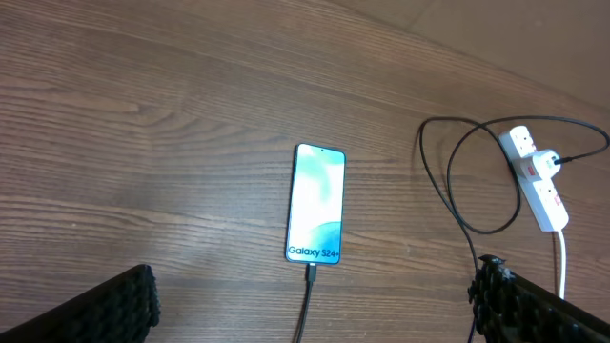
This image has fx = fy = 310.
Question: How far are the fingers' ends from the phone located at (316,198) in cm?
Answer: About 32.5 cm.

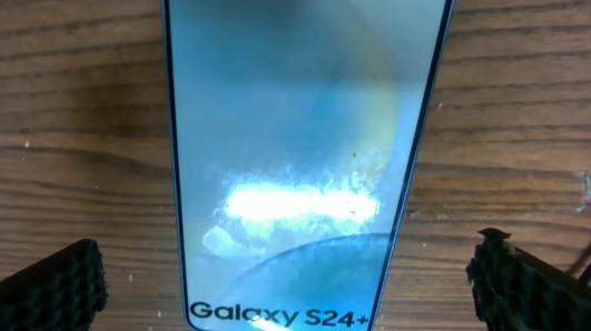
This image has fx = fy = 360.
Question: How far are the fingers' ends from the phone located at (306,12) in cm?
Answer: About 6.5 cm.

